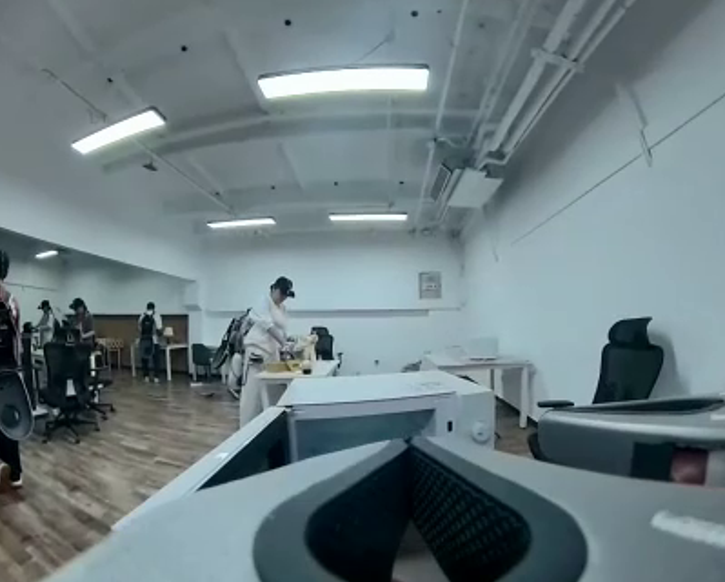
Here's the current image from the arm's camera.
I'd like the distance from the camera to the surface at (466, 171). 10.1 ft.
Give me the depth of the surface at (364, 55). 7.7 ft.
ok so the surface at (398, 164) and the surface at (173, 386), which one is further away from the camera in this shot The surface at (173, 386).
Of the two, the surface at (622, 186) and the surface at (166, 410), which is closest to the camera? The surface at (622, 186).
